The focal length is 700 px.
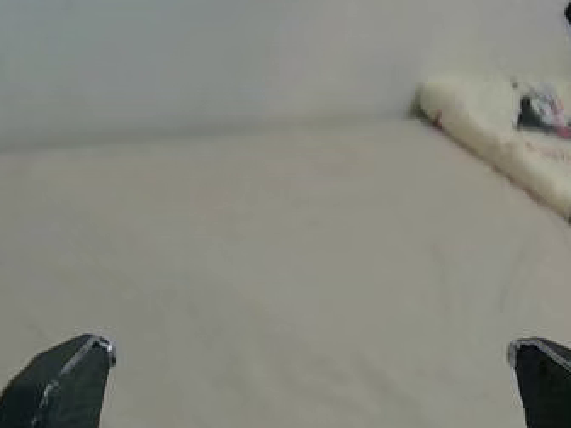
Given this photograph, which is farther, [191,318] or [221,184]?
[221,184]

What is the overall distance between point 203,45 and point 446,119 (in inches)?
21.20

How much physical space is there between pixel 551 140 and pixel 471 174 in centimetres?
24.0

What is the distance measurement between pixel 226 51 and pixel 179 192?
231 millimetres

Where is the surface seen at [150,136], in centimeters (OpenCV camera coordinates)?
(-19.2, -10.9, 99.1)

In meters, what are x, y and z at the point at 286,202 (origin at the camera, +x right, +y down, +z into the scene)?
(0.000, -0.014, 0.937)

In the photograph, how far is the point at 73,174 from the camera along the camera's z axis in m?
0.863

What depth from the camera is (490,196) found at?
44.51 inches

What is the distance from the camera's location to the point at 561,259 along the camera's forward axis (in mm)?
1020

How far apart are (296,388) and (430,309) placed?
9.46 inches

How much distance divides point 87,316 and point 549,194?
809mm

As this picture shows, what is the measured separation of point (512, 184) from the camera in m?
1.193

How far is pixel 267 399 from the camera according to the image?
0.635 m

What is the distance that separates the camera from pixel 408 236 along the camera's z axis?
948 millimetres

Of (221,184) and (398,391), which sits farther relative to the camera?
(221,184)

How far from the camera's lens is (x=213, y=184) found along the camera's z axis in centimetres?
92.4

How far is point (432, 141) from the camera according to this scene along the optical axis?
4.108ft

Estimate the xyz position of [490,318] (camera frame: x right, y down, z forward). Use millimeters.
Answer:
(250, 129, 846)

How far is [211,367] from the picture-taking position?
0.649 m

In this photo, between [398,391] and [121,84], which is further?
[121,84]

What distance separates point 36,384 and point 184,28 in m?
0.895
